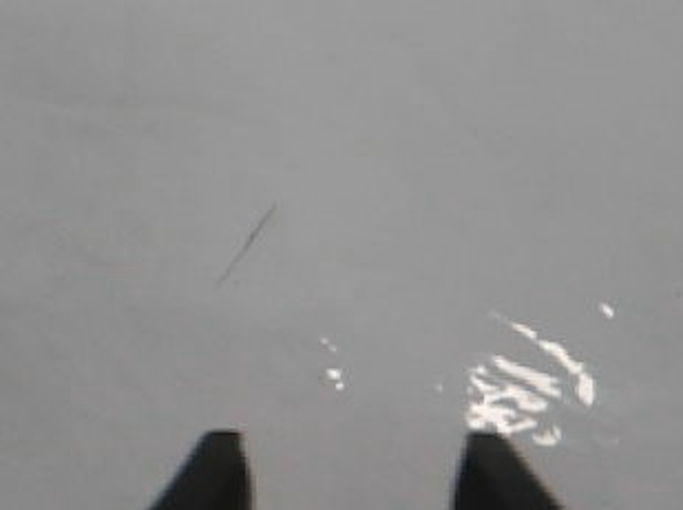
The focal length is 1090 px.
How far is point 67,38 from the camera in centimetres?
19.1

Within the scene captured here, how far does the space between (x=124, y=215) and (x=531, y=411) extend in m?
0.082

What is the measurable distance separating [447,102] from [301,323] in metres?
0.049

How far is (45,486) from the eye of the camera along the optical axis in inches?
7.66

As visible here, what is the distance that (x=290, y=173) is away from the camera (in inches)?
7.74

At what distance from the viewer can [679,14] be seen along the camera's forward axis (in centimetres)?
20.3

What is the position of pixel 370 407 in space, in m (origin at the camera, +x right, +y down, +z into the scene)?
(0.005, 0.028, 0.200)

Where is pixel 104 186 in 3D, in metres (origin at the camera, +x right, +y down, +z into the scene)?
(-0.042, -0.012, 0.193)

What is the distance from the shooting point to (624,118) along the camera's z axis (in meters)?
0.203

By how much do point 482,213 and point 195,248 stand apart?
5.3 centimetres

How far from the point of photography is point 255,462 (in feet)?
0.651

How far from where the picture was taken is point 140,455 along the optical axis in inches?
7.72

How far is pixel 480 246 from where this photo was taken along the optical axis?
0.201 m

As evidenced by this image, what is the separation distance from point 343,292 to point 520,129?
0.045 metres

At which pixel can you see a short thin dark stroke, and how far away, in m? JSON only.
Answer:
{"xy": [248, 243], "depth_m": 0.196}
